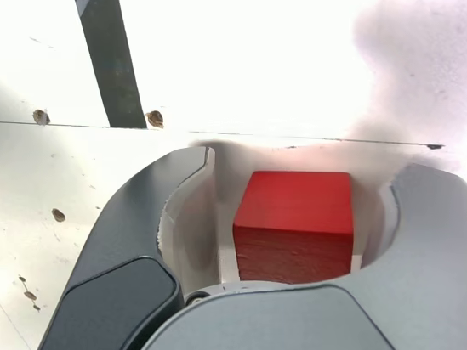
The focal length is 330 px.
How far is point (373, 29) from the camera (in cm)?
10.7
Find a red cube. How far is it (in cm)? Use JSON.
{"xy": [293, 224], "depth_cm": 11.4}
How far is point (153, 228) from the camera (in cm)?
8.1
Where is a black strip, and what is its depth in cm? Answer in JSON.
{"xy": [102, 22], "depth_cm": 13.2}
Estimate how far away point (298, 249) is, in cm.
11.5
